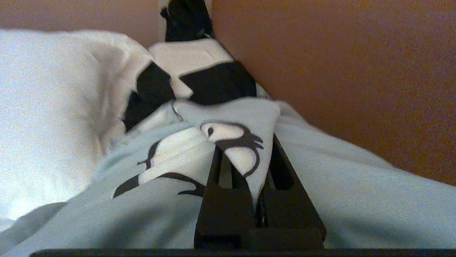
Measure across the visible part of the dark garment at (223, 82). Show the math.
Actual span ≈ 21.9 cm
Endpoints: (191, 89), (252, 77)
Apparent span = √((252 − 191)² + (89 − 77)²) = 62 px
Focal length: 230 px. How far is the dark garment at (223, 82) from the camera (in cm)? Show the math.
Depth = focal length × actual span / apparent span = 230 × 21.9 / 62 = 81.2 cm
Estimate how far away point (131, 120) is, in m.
0.710
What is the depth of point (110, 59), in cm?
85.1
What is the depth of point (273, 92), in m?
0.673
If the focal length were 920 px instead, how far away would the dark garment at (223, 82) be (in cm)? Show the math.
Depth = focal length × actual span / apparent span = 920 × 21.9 / 62 = 325.0 cm
